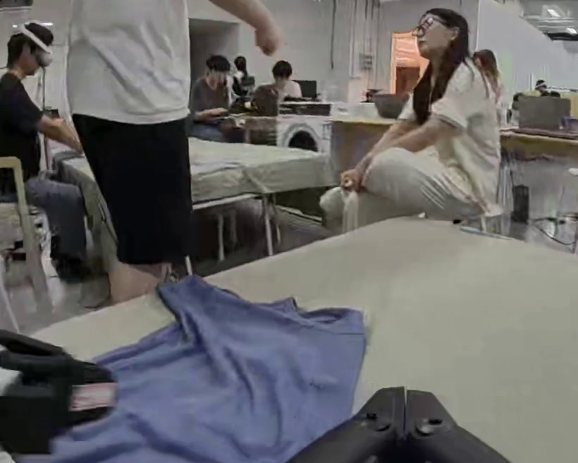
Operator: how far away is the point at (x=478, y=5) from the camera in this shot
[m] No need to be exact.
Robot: 5.53 m
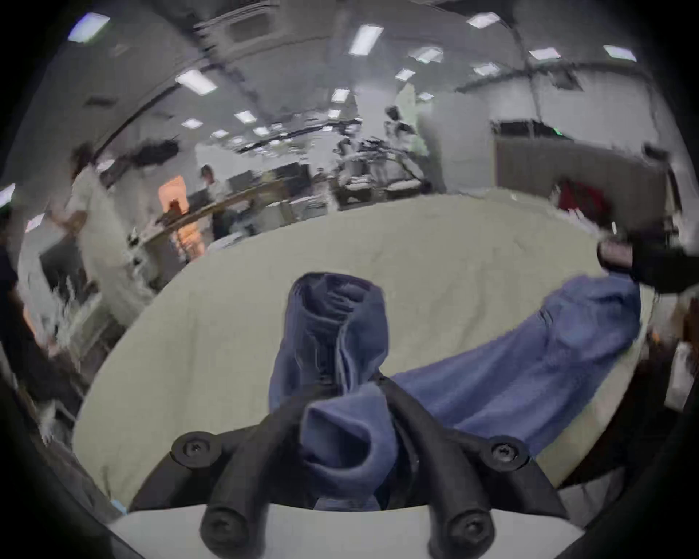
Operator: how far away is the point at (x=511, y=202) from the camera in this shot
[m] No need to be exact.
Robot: 0.70 m
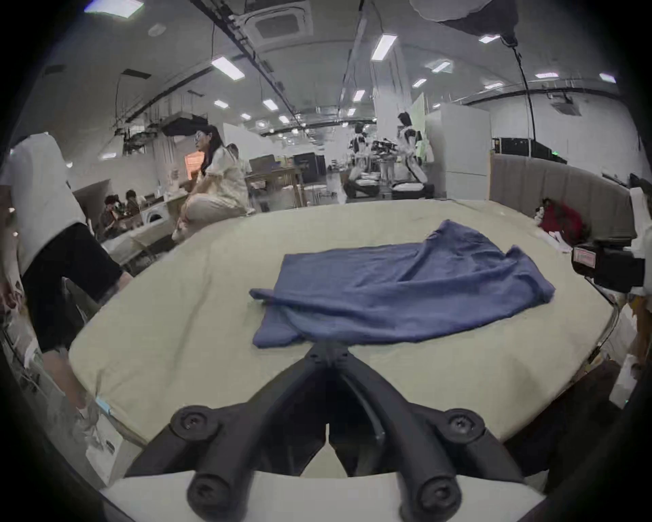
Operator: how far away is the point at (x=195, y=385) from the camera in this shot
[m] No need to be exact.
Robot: 0.20 m
